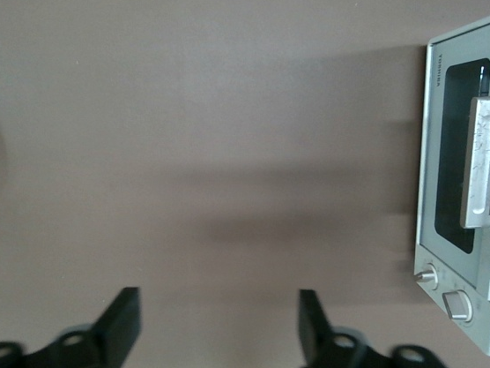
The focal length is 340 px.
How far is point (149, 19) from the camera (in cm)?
49.3
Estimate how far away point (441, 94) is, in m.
0.45
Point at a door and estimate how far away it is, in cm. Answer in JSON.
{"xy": [455, 155], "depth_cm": 42.1}
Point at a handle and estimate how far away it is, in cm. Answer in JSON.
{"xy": [482, 165], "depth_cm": 33.9}
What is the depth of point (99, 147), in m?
0.53
